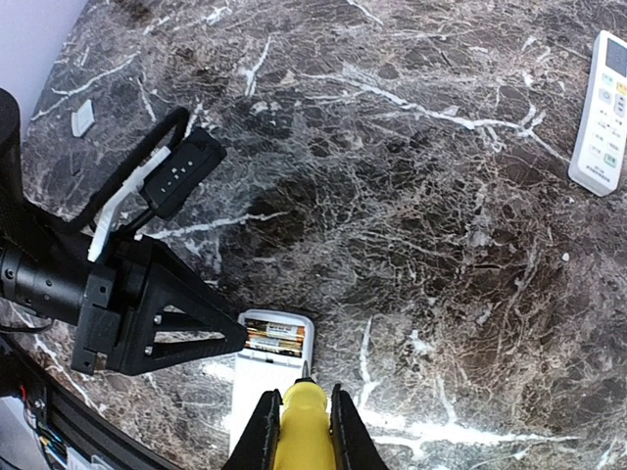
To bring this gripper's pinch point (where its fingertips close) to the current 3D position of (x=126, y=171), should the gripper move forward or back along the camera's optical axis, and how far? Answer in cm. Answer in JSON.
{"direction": "forward", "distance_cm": 3.6}

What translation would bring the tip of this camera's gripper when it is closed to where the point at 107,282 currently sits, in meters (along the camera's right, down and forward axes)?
(-0.092, -0.030, 0.044)

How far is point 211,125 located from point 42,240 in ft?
0.595

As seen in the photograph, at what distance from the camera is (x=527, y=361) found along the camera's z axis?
0.579ft

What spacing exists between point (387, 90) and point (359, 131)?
4.2 centimetres

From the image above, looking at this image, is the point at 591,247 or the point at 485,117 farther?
the point at 485,117

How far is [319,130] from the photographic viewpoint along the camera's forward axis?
9.81 inches

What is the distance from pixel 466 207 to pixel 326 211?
98 millimetres

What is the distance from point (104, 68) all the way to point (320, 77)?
1.088 ft

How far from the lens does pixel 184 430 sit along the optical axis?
0.802 feet

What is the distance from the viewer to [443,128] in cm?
21.9

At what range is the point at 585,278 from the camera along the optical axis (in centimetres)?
17.1

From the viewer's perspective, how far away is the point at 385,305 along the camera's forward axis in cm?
21.4

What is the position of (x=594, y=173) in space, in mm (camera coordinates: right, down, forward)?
(192, -41, 162)

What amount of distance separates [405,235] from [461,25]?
191 mm

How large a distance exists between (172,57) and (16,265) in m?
0.287

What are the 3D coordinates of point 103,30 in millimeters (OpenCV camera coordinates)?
(-322, -328, 402)

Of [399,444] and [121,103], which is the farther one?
[121,103]

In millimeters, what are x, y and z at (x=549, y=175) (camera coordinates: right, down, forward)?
(172, -42, 190)

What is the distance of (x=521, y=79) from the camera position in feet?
0.670

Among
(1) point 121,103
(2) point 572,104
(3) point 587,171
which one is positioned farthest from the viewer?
(1) point 121,103

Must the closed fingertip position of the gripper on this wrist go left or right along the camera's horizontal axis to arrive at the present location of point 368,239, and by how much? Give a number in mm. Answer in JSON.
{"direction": "right", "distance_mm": 43}

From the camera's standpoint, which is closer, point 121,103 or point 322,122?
point 322,122

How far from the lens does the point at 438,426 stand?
18.8 centimetres

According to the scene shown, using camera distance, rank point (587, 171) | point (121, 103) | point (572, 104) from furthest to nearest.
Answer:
1. point (121, 103)
2. point (572, 104)
3. point (587, 171)

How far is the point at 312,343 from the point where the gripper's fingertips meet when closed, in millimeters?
125

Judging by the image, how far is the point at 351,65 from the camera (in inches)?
9.86
